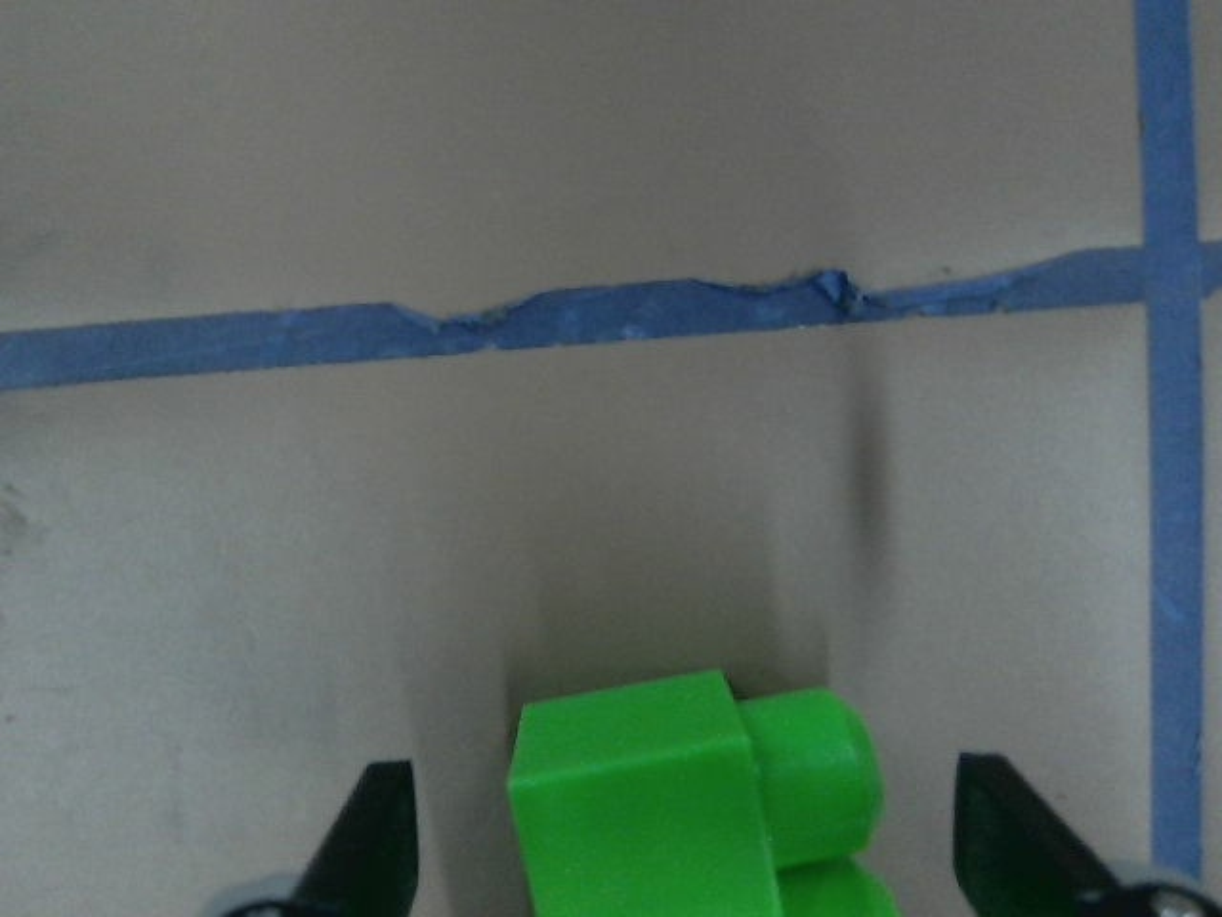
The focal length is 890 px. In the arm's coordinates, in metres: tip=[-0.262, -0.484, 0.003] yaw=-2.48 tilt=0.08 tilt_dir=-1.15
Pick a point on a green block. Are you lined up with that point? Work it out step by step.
Green block: at (631, 803)
Where the gripper would land: (680, 778)
Error right in the picture ≈ -0.010 m
Error up in the picture ≈ 0.007 m, after correcting for the viewing angle (in raw pixels, the point is below the landing spot)
Picture right, in the arm's axes = (cos(yaw), sin(yaw)) = (cos(-2.48), sin(-2.48)) = (-0.789, -0.614)
Picture up, in the arm's axes = (-sin(yaw), cos(yaw)) = (0.614, -0.789)
Move = error right × picture right + error up × picture up = -0.010 × (-0.789, -0.614) + 0.007 × (0.614, -0.789) = (0.012, 0.001) m
Goal = tip + move = (-0.262, -0.484) + (0.012, 0.001) = (-0.250, -0.483) m
Distance to move = √(0.012² + 0.001²) = 0.012 m
Lined up (within 0.02 m)? 0.012 < 0.02, so yes
